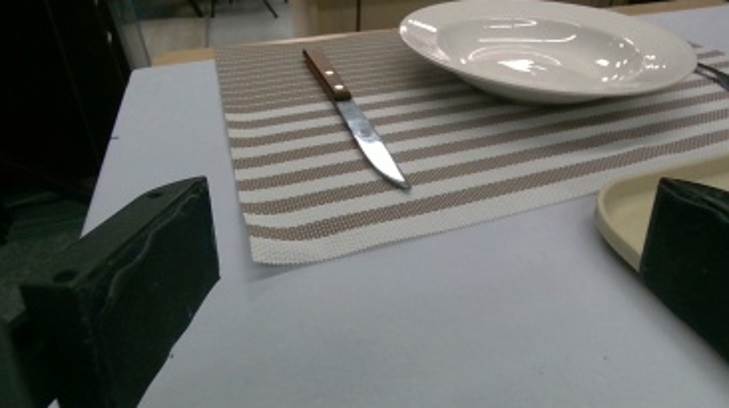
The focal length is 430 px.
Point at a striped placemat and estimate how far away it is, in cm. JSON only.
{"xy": [299, 156], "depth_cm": 25.2}
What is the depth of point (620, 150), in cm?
26.2
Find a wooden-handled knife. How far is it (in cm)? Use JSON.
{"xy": [355, 116], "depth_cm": 28.6}
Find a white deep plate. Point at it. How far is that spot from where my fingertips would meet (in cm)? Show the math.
Where the fingertips would meet: at (420, 192), depth ~ 11.2 cm
White deep plate: at (548, 48), depth ~ 38.2 cm
Forward = object depth - fingertip depth = 38.2 - 11.2 = 27.0 cm
Right of the fingertips ~ 13.8 cm
Down from the fingertips ~ -12.3 cm
Distance = sqrt(forward**2 + right**2 + down**2) = sqrt(27.0**2 + 13.8**2 + (-12.3)**2) = 32.7 cm
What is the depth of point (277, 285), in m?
0.175
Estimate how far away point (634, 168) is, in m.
0.247
